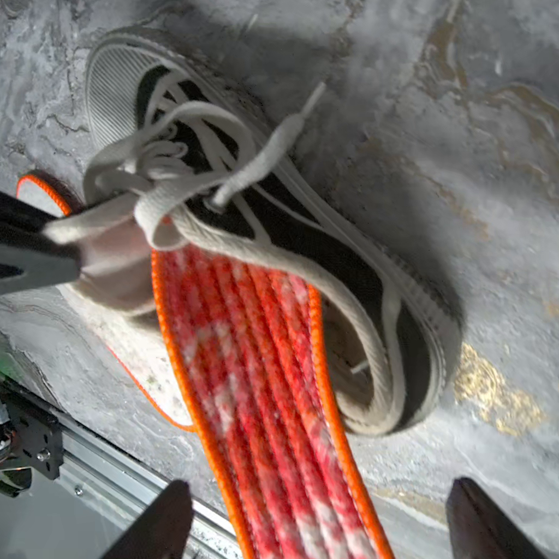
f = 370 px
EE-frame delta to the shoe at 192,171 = left: 0.051 m / up: 0.064 m / forward: 0.082 m
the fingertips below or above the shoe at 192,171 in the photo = below
